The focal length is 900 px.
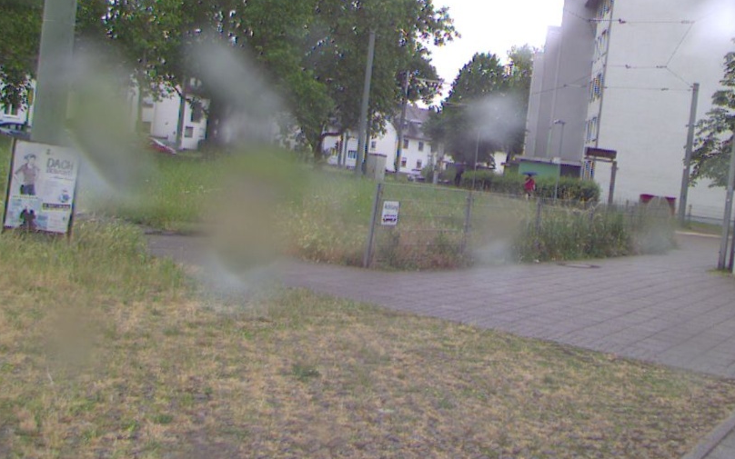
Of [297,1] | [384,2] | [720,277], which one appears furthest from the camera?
[384,2]

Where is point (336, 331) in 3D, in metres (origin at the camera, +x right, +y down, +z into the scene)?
(-0.25, 0.81, 7.56)

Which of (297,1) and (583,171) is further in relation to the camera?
(583,171)

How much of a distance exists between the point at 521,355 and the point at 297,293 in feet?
8.98

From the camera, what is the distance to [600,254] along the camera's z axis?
17919 millimetres

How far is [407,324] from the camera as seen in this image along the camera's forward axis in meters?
8.28

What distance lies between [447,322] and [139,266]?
3.13 m

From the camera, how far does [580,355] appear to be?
754 cm

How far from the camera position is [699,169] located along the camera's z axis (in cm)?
4321

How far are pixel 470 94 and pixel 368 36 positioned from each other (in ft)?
110

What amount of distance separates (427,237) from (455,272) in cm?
85

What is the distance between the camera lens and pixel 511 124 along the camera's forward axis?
244ft

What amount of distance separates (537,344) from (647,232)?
14.3m

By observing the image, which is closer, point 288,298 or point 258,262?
point 288,298

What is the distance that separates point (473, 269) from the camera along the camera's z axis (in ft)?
43.8

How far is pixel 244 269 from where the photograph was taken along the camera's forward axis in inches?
422

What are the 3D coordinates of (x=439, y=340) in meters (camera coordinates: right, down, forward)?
(0.62, 0.89, 7.55)

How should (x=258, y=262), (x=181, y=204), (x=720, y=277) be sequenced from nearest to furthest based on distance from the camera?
(x=258, y=262) → (x=720, y=277) → (x=181, y=204)

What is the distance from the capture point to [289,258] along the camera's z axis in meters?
12.4

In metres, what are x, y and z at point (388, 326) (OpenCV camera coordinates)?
(0.20, 0.83, 8.02)

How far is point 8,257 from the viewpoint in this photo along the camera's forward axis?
8.77m

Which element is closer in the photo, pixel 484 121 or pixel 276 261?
pixel 276 261

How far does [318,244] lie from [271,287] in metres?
3.06
